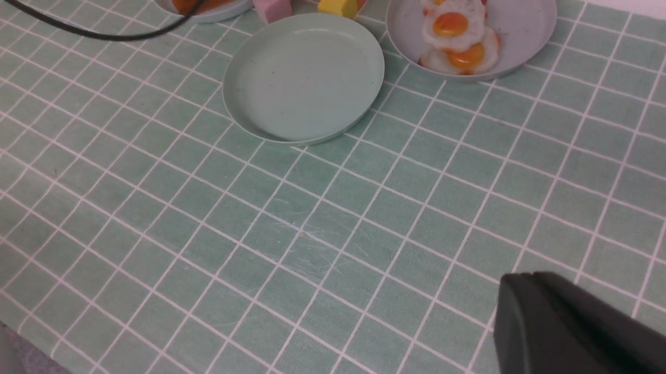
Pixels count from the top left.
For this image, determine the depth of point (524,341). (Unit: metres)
The camera sees point (524,341) at a depth of 0.087 metres.
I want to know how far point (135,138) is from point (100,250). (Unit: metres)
The estimated distance from point (100,250) to point (135,138) is 0.139 metres.
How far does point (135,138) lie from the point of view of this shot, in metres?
From the lens, point (135,138) is about 0.556 metres away.
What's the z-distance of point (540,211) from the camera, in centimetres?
Looking through the camera, point (540,211) is about 43.7 centimetres away.
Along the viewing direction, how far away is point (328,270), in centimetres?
Point (328,270) lies at roughly 44.1 centimetres from the camera.
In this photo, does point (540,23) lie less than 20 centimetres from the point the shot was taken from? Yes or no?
no
